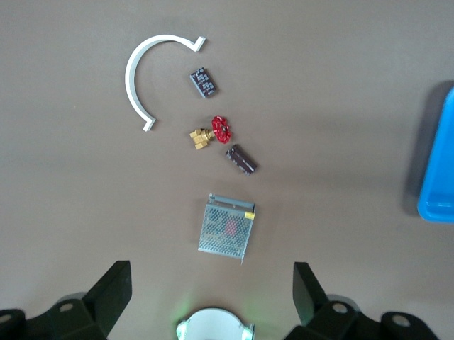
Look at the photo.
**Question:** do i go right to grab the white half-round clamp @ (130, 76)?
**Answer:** no

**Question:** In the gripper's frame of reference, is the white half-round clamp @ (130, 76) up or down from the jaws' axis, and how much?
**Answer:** up: 8.2 inches

